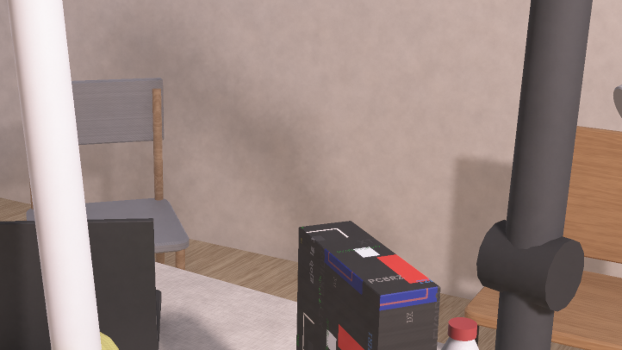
**How far would I have to move to get from the laptop near column 6, row 296 to pixel column 538, row 348 in a straight line? Reply in plain English.**
Roughly 639 mm in a straight line.

**Is the distance from the camera to the laptop near column 6, row 296 greater than the distance to pixel column 55, row 126? Yes or no?**
Yes

**How far from the camera would you say pixel column 484, row 298 is? Reply in plain English.**
2408 mm.

**Is pixel column 583, row 308 or pixel column 83, row 239 the nearer one? Reply in plain English.**
Pixel column 83, row 239 is in front.

**Pixel column 489, row 316 is how far from the camera? Reply in plain English.**
2310 mm, roughly.

**Find the distance between pixel column 538, row 348 and the camera. Reply in plain English.**
1144 mm from the camera.

